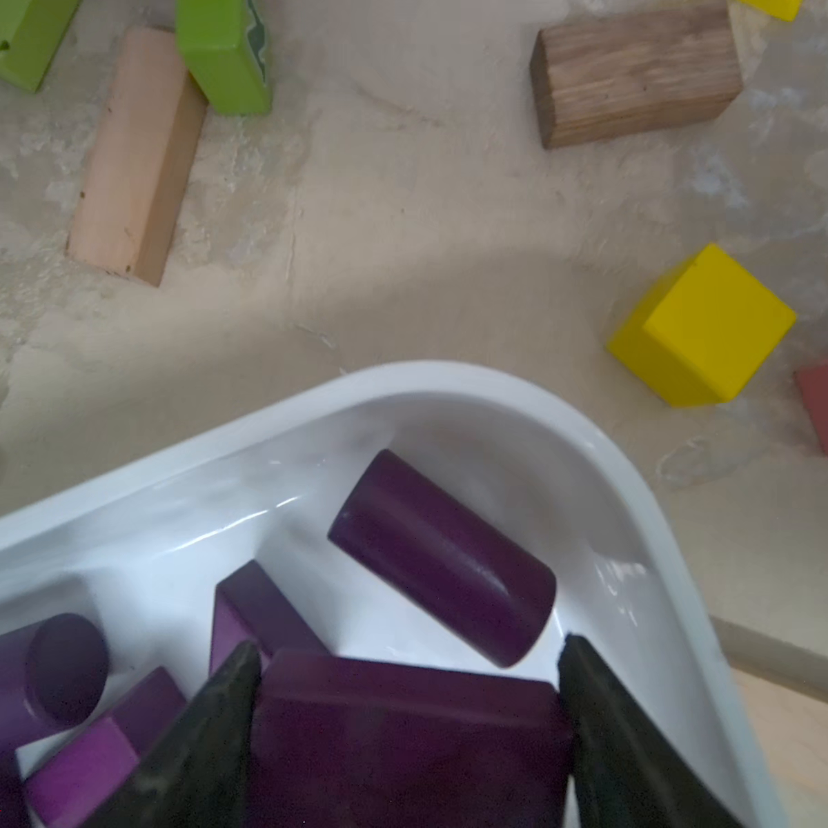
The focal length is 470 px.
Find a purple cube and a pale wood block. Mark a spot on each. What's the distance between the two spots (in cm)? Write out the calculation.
Purple cube: at (382, 746), depth: about 8.3 cm
Pale wood block: at (138, 168), depth: about 15.3 cm
Difference in the image plane: about 15.5 cm
Depth difference = 15.3 - 8.3 = 7.0 cm
Distance = sqrt(difference in the image plane^2 + depth difference^2) = sqrt(15.5^2 + 7.0^2) = 17.0 cm
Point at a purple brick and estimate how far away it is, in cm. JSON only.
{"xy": [92, 766], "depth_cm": 13.4}
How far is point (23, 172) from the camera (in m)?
0.169
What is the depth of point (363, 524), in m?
0.128
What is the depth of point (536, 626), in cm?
12.6
